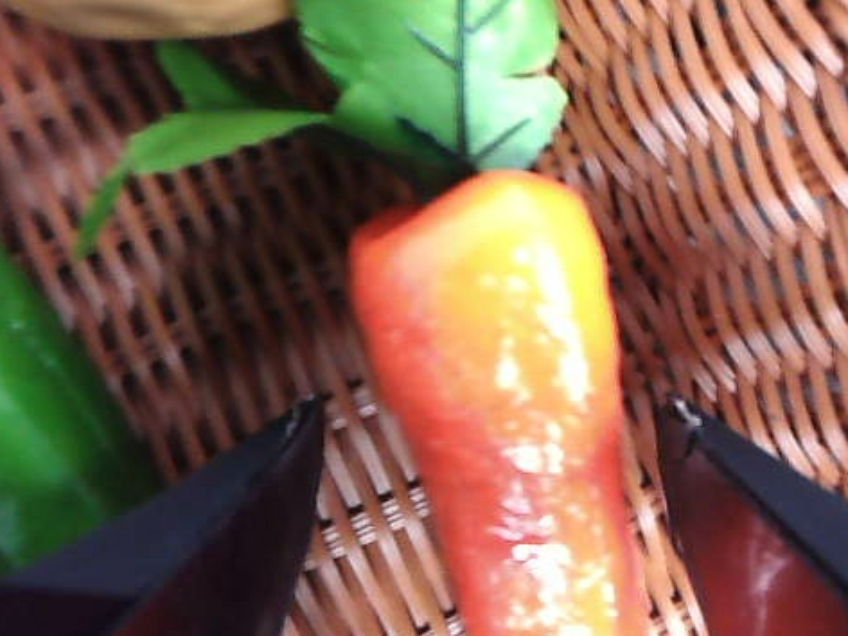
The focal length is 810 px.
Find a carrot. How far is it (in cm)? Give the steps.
Location: (482, 302)
Opposite edges: (415, 454), (622, 420)
Size in the image = √((622 - 415)² + (454 - 420)²) = 210 px
Real size ≈ 3.2 cm
Distance = focal length × real size / size in the image = 810 × 3.2 / 210 = 12.3 cm
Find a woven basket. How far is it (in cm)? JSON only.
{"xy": [832, 279], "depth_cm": 13.6}
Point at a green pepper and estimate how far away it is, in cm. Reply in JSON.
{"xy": [22, 453], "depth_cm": 11.5}
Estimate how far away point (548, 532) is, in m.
0.118
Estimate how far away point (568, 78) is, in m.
0.159
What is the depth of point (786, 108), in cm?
13.3
